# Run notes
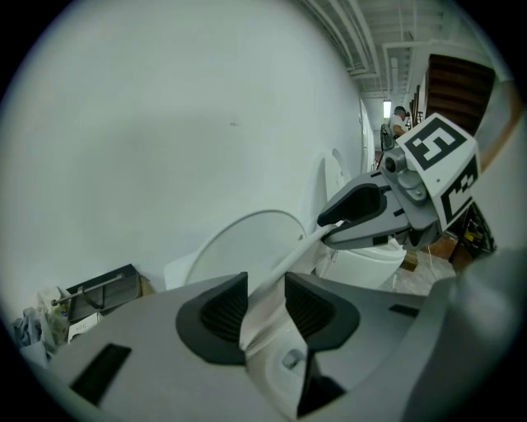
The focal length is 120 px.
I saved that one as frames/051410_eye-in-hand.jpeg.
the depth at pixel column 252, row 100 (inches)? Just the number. 14.8
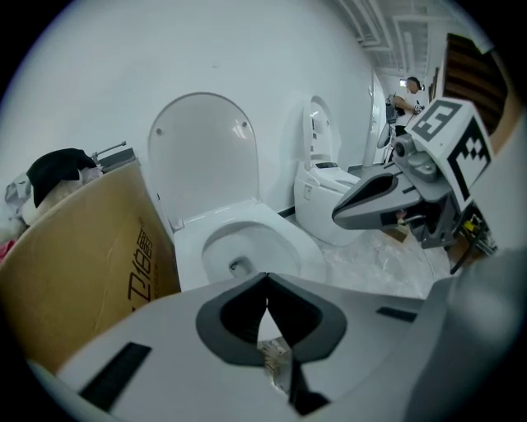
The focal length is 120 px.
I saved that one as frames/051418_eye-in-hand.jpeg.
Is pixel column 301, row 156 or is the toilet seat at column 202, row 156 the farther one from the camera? pixel column 301, row 156
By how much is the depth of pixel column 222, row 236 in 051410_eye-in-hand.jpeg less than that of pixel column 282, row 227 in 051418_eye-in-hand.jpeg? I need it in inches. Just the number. 8.8
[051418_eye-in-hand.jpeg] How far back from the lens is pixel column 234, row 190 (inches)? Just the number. 18.3
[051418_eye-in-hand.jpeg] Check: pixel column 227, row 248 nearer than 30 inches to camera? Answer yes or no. Yes.
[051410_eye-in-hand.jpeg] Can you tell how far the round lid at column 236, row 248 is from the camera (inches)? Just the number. 8.0
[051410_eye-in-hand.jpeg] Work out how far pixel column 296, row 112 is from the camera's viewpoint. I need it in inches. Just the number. 21.3
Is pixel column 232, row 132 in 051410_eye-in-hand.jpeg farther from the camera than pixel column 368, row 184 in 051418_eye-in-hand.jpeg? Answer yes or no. Yes.
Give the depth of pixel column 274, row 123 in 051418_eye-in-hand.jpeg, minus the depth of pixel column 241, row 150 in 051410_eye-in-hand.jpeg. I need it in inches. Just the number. 11.3
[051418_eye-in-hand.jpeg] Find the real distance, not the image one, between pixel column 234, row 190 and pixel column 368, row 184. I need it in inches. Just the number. 16.3
